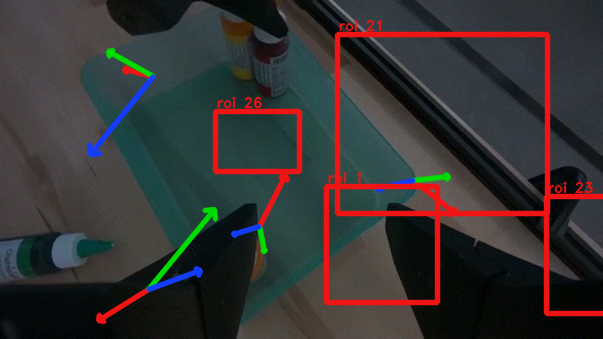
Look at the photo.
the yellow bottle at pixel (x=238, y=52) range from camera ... 30 centimetres
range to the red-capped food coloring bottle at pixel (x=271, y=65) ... 28 centimetres
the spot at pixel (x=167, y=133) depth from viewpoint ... 32 centimetres
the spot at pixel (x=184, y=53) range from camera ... 31 centimetres
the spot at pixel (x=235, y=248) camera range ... 8 centimetres
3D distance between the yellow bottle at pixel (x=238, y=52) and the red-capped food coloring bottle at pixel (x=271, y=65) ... 4 centimetres
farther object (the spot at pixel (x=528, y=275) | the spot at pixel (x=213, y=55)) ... The spot at pixel (x=213, y=55)
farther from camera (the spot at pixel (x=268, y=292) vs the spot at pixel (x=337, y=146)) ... The spot at pixel (x=337, y=146)
